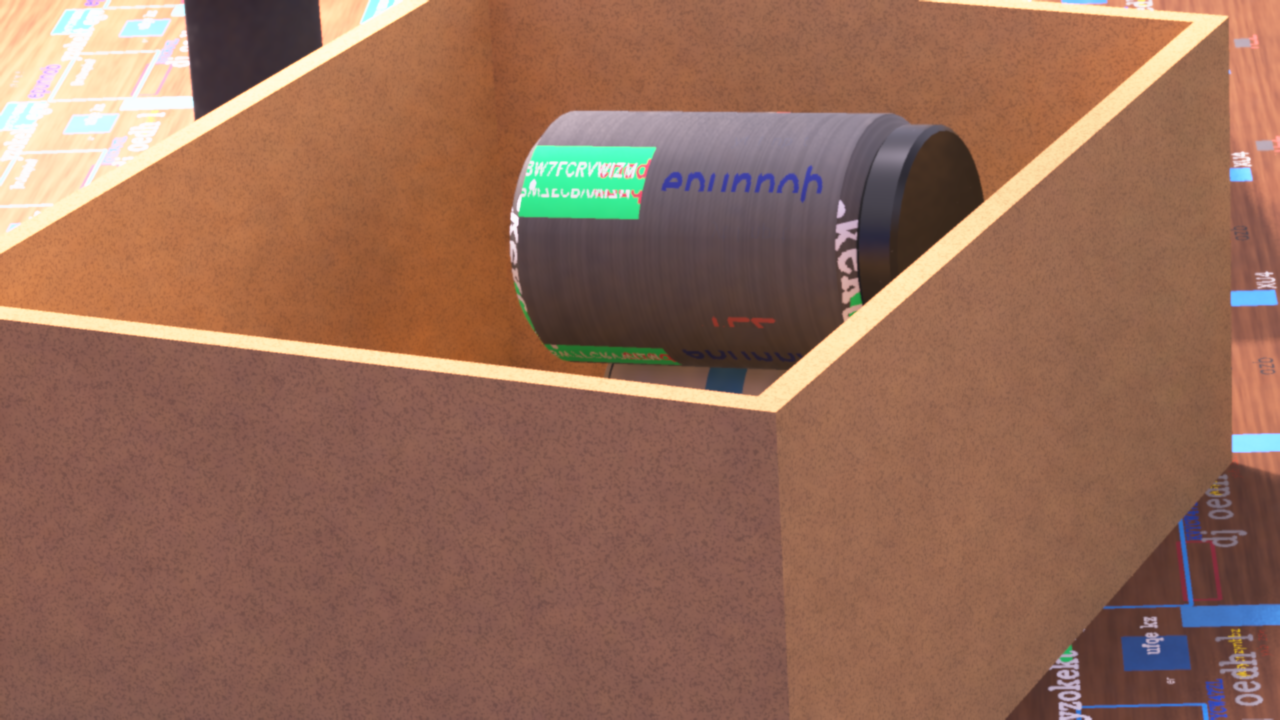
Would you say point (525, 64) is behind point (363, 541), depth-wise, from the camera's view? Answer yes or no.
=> Yes.
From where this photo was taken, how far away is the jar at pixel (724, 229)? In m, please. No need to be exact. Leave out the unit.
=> 1.5
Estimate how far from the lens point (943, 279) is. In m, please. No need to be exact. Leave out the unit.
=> 1.4
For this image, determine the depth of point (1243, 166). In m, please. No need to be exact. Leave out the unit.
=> 2.0
